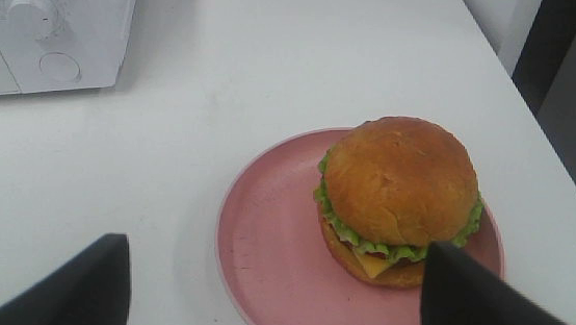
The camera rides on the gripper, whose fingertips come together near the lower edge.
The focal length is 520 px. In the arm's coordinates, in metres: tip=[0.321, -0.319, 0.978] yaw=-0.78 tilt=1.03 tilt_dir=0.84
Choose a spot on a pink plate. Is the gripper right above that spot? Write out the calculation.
Pink plate: at (262, 221)
Spot straight below the gripper: below the picture
Gap right in the picture ≈ -0.034 m
Gap up in the picture ≈ 0.159 m
Picture right, in the arm's axes = (cos(yaw), sin(yaw)) = (cos(-0.78), sin(-0.78)) = (0.711, -0.703)
Picture up, in the arm's axes = (-sin(yaw), cos(yaw)) = (0.703, 0.711)
Move = gap right × picture right + gap up × picture up = -0.034 × (0.711, -0.703) + 0.159 × (0.703, 0.711) = (0.088, 0.137) m
New position = tip + move = (0.321, -0.319) + (0.088, 0.137) = (0.409, -0.182) m
Distance to move = √(0.088² + 0.137²) = 0.163 m
Lined up (within 0.02 m)? 0.163 ≥ 0.02, so no
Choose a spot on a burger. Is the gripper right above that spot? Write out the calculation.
Burger: at (398, 182)
Spot straight below the gripper: below the picture
Gap right in the picture ≈ 0.058 m
Gap up in the picture ≈ 0.132 m
Picture right, in the arm's axes = (cos(yaw), sin(yaw)) = (cos(-0.78), sin(-0.78)) = (0.711, -0.703)
Picture up, in the arm's axes = (-sin(yaw), cos(yaw)) = (0.703, 0.711)
Move = gap right × picture right + gap up × picture up = 0.058 × (0.711, -0.703) + 0.132 × (0.703, 0.711) = (0.134, 0.053) m
New position = tip + move = (0.321, -0.319) + (0.134, 0.053) = (0.455, -0.266) m
Distance to move = √(0.134² + 0.053²) = 0.144 m
Lined up (within 0.02 m)? 0.144 ≥ 0.02, so no
